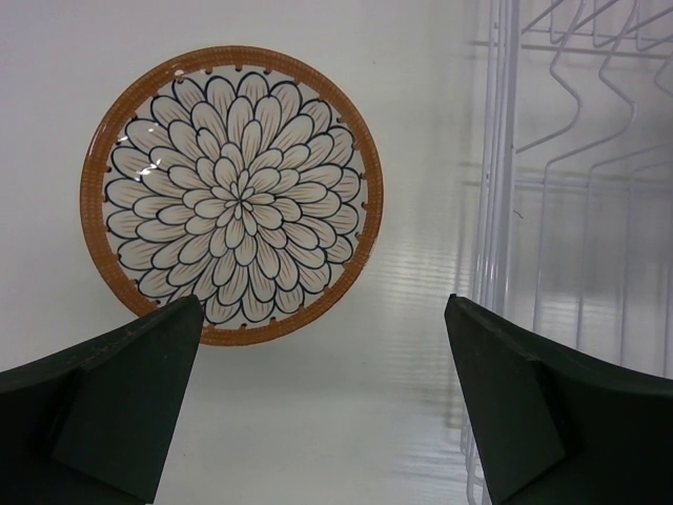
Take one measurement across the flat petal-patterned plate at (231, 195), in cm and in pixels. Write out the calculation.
True size ≈ 20.5 cm
Edge pixels: (94, 134), (369, 252)
Size in the image = √((369 − 94)² + (252 − 134)²) = 299 px
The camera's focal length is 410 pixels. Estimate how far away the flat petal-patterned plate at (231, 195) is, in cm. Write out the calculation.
Distance = focal length × true size / size in the image = 410 × 20.5 / 299 = 28.1 cm
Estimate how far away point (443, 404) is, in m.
0.30
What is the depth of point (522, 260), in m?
0.30
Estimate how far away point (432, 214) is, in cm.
30.8
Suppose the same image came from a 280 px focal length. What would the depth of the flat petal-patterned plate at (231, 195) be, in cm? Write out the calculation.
Distance = focal length × true size / size in the image = 280 × 20.5 / 299 = 19.2 cm
